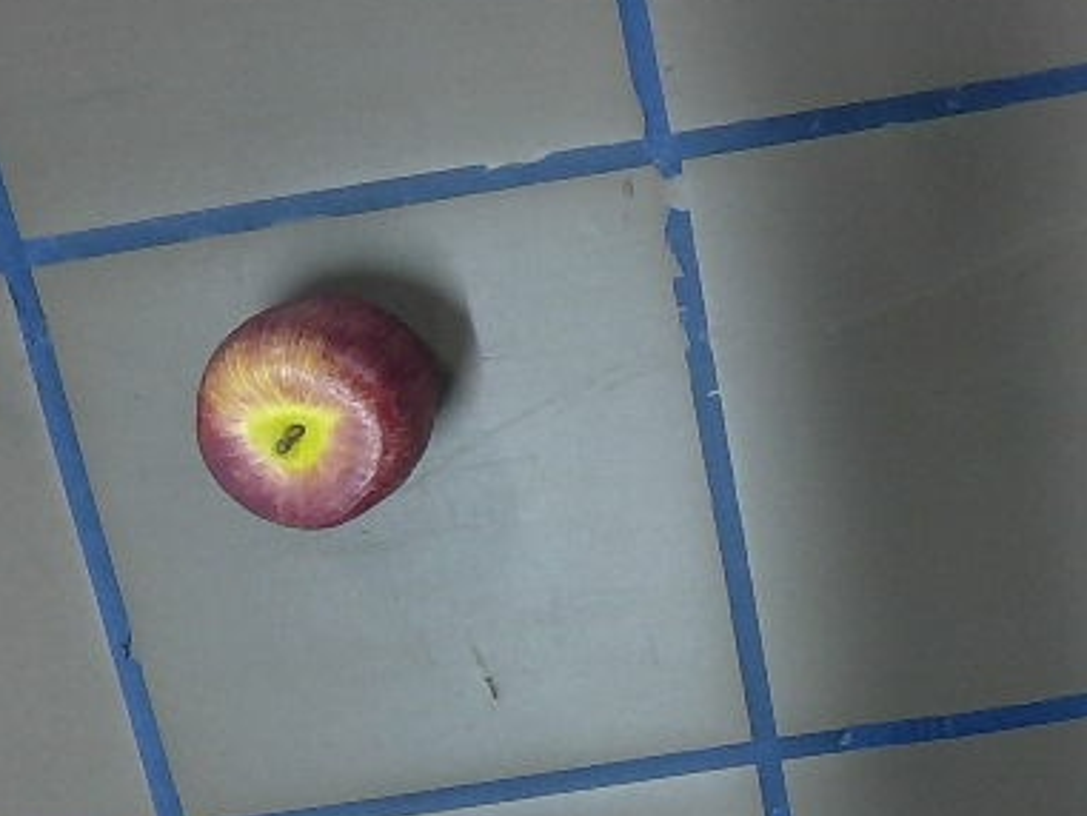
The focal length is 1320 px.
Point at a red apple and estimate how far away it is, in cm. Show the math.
Location: (318, 398)
Endpoints: (229, 495), (401, 323)
Size in the image = √((401 − 229)² + (495 − 323)²) = 243 px
Physical size ≈ 7.9 cm
Distance = focal length × physical size ÷ size in the image = 1320 × 7.9 ÷ 243 = 42.9 cm
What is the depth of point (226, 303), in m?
0.484
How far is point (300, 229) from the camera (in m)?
0.477
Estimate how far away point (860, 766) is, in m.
0.526
